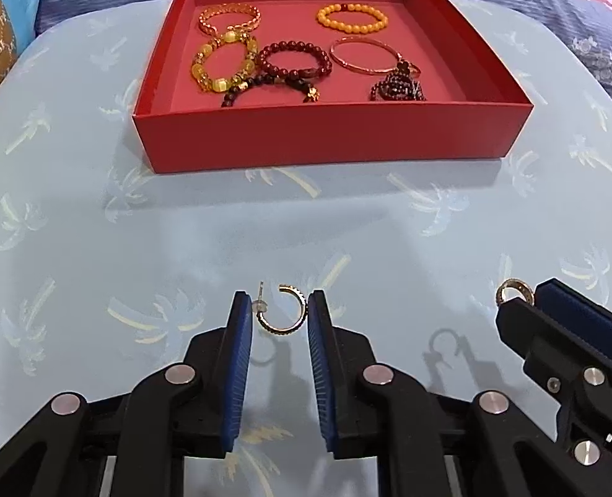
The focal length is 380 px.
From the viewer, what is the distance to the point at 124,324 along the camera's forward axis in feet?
0.583

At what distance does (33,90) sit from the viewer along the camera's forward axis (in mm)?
264

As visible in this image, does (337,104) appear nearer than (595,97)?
Yes

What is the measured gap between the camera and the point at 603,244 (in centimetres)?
21.5

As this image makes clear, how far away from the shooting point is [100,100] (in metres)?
0.257

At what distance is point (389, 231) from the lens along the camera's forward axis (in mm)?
213

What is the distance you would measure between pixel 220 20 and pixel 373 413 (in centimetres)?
36.4

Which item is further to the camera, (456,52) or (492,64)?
(456,52)

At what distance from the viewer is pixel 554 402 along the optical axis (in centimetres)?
16.7

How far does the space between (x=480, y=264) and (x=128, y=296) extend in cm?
19.6

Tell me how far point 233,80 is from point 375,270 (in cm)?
17.4

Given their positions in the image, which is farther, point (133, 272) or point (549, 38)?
point (549, 38)

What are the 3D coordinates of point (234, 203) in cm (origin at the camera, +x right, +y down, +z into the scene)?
(-4.1, -2.6, 21.6)

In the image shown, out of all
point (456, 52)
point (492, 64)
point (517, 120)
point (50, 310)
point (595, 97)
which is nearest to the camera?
point (50, 310)

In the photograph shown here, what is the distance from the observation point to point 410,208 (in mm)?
221

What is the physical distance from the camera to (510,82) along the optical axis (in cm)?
21.7

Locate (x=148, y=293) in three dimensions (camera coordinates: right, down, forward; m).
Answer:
(-0.082, 0.025, 0.187)

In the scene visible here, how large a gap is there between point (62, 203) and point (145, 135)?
7.9 centimetres

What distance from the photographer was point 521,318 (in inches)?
4.60

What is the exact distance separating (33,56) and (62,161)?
0.200 metres

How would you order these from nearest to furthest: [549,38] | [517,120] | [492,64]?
[517,120] → [492,64] → [549,38]

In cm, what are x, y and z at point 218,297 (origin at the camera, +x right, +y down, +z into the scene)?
(-4.4, 2.5, 18.9)

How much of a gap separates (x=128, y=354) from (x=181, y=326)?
3.1 centimetres
